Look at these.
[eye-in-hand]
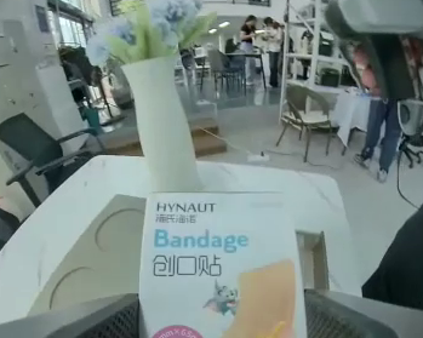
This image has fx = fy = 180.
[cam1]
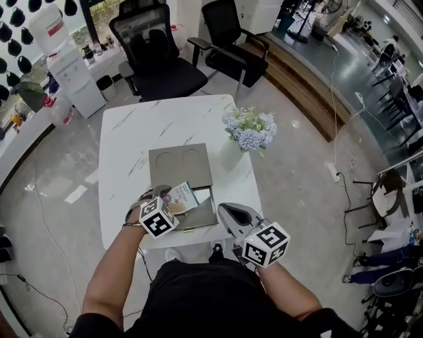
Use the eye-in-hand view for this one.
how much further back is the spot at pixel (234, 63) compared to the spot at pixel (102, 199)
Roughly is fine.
Roughly 3.1 m

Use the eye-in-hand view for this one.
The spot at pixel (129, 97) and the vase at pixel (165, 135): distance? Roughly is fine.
Roughly 3.7 m

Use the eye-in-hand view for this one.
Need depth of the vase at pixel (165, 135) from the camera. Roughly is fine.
Roughly 0.3 m

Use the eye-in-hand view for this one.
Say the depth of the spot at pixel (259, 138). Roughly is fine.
Roughly 2.3 m

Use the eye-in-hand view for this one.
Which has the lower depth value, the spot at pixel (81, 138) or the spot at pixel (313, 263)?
The spot at pixel (313, 263)

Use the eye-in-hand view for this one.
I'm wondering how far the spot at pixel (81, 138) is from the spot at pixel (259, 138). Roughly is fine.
Roughly 2.3 m

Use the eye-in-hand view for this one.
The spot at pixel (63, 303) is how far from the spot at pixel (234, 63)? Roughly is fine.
Roughly 4.1 m

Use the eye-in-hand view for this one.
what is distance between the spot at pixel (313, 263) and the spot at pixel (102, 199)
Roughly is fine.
Roughly 0.4 m

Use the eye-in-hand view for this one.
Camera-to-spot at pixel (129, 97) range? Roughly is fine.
Roughly 3.4 m

